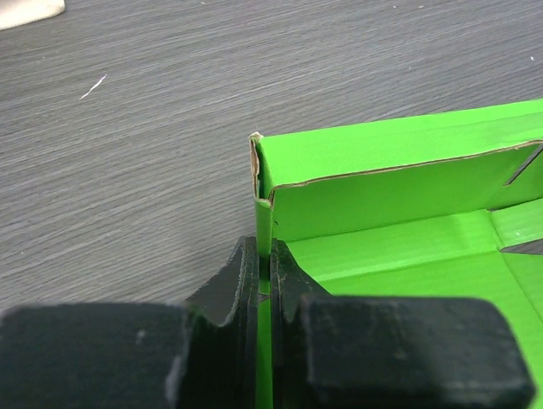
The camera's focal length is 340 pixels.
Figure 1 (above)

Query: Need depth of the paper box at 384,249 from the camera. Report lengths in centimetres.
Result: About 16.7 centimetres from the camera.
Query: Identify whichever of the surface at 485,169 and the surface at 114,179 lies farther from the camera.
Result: The surface at 114,179 is farther.
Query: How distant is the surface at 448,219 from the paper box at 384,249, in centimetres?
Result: The distance is about 4.0 centimetres.
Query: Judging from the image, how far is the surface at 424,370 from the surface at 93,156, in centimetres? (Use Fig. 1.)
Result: About 20.8 centimetres, straight-line.
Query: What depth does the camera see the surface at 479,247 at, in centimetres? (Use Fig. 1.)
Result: Estimated at 16.9 centimetres.
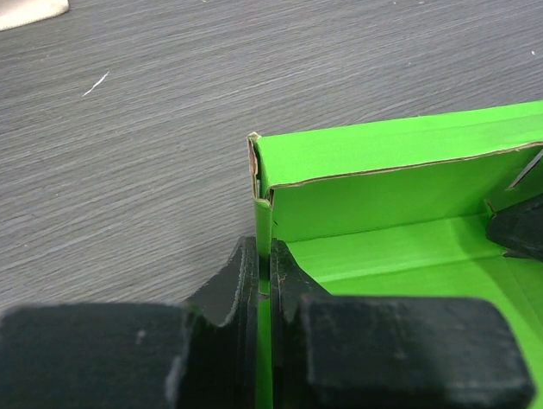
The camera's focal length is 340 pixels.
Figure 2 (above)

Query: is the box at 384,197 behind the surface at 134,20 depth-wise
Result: no
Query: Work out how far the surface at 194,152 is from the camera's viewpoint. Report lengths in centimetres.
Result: Looks like 20.0 centimetres.
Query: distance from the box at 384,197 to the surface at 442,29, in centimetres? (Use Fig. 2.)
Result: Around 19.8 centimetres.
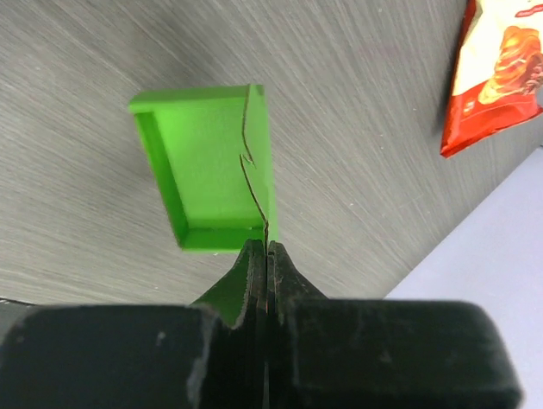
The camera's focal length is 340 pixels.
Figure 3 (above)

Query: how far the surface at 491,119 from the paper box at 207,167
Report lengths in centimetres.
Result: The distance is about 43.9 centimetres.
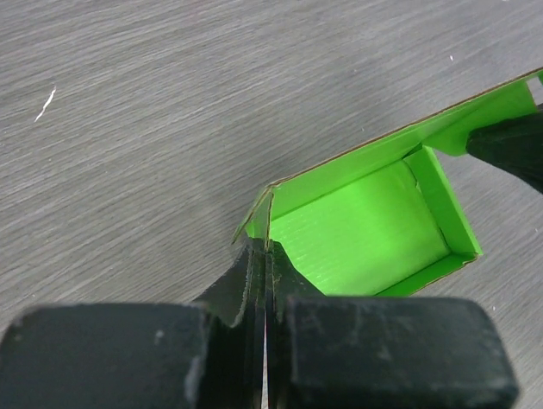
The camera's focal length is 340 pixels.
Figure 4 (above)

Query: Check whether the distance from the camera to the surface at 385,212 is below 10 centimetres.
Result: no
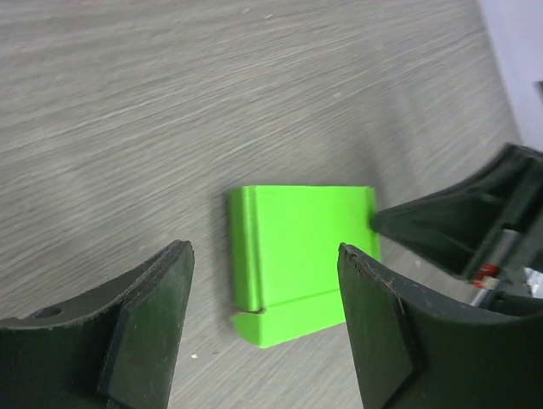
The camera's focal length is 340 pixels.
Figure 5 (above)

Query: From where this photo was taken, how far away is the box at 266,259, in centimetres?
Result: Estimated at 22.2 centimetres.
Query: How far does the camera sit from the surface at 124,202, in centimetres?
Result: 20.4 centimetres, roughly.
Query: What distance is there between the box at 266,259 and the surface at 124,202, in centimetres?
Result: 9.5 centimetres
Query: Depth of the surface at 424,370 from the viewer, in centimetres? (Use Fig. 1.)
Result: Around 3.0 centimetres.
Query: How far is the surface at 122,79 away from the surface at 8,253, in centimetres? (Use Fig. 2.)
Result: Estimated: 12.8 centimetres.
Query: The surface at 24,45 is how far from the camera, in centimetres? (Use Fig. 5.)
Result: Its depth is about 18.5 centimetres.
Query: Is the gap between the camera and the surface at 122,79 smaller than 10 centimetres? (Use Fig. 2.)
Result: no
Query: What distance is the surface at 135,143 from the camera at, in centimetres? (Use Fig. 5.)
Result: 21.1 centimetres.
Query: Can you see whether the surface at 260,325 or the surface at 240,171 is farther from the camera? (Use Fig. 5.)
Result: The surface at 240,171 is deeper.
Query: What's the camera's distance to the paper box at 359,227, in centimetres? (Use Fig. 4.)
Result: Its depth is about 22.9 centimetres.
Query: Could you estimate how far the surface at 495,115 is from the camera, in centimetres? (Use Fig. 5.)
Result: I'd say 49.7 centimetres.
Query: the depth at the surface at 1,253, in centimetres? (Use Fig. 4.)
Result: Roughly 18.8 centimetres from the viewpoint.
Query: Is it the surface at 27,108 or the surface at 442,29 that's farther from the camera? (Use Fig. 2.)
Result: My answer is the surface at 442,29.
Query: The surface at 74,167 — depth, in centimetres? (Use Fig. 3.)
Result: Roughly 27.0 centimetres.
